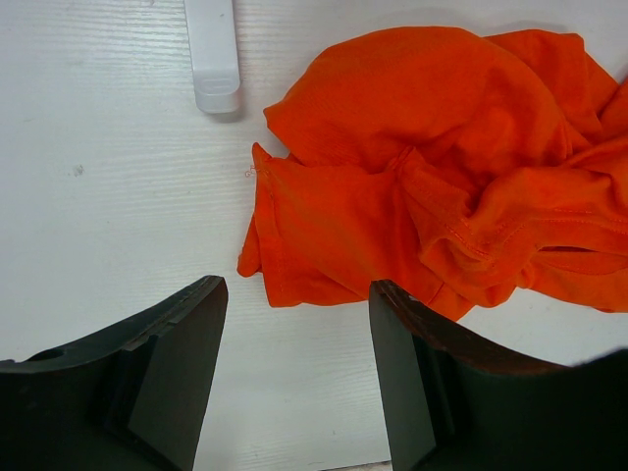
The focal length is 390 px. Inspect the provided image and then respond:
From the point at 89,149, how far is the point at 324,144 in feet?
0.536

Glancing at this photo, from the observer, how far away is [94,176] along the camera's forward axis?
26.4 cm

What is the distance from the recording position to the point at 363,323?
0.321 m

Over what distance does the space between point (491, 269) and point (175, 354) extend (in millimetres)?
185

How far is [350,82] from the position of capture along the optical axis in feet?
0.700

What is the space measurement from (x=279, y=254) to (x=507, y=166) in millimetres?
170

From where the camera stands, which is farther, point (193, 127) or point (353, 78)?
point (193, 127)

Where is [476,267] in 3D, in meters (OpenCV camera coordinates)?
(0.094, 0.015, 0.215)

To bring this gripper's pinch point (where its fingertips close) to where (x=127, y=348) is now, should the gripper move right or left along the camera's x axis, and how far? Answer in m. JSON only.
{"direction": "left", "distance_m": 0.031}

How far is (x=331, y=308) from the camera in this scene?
0.314 meters

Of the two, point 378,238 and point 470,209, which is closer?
point 470,209

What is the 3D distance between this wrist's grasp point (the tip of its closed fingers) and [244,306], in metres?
0.165

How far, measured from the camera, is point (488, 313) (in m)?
0.334

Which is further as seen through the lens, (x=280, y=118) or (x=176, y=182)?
(x=176, y=182)

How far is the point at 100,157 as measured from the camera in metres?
0.261

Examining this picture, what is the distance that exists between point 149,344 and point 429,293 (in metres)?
0.225

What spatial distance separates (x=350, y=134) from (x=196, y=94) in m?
0.099

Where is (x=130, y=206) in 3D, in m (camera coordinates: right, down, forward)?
(-0.128, -0.025, 0.272)

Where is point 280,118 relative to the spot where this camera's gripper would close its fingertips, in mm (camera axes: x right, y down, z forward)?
(-11, -87, 67)

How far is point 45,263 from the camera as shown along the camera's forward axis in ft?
0.903

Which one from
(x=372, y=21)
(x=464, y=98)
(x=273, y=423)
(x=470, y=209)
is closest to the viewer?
(x=470, y=209)

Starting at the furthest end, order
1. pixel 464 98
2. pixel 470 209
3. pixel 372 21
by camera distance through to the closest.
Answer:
1. pixel 372 21
2. pixel 464 98
3. pixel 470 209

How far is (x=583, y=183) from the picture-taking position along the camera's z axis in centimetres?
26.2

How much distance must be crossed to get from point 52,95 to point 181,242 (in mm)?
126

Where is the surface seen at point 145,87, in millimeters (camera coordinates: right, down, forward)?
(-109, -102, 253)

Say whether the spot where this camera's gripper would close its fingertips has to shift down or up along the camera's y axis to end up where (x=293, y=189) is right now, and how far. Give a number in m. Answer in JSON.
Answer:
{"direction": "up", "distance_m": 0.047}

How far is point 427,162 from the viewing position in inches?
10.27
